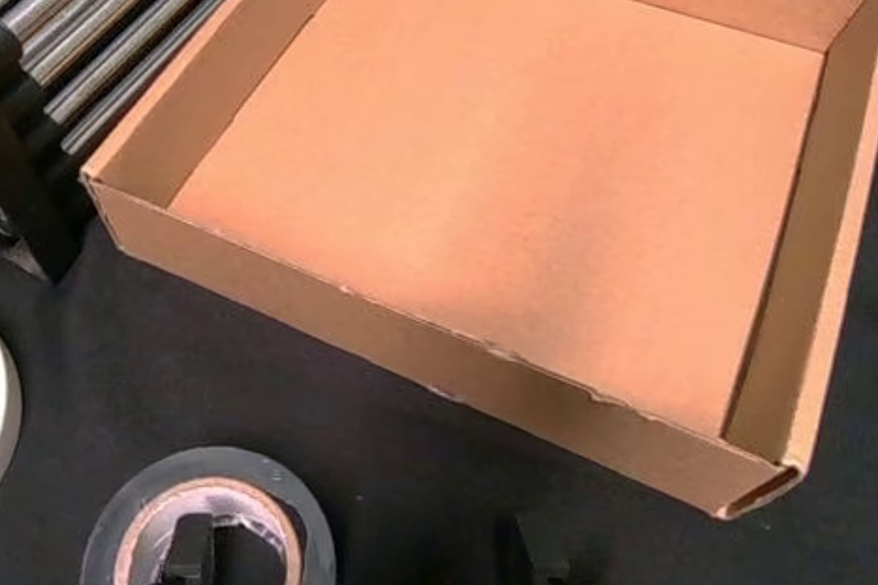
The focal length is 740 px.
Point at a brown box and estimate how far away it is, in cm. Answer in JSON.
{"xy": [523, 134], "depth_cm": 26.5}
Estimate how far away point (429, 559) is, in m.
0.192
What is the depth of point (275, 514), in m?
0.179
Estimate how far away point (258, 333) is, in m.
0.229
